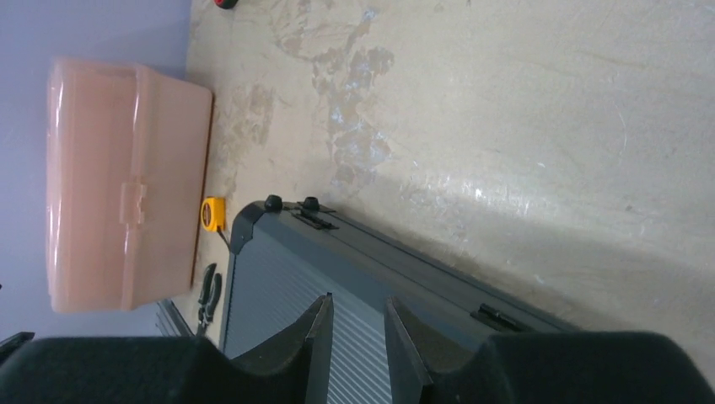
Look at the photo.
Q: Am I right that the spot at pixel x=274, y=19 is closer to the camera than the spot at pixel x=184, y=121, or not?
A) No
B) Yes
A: B)
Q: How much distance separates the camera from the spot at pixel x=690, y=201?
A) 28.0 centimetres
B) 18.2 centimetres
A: B)
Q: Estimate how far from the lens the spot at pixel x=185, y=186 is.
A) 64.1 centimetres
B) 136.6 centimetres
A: A)
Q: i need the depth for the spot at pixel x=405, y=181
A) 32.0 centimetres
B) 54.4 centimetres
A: A)
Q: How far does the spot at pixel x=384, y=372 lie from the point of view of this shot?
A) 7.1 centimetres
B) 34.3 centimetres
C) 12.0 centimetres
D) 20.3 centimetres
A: D)
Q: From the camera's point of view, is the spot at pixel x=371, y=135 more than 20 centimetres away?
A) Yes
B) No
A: A)
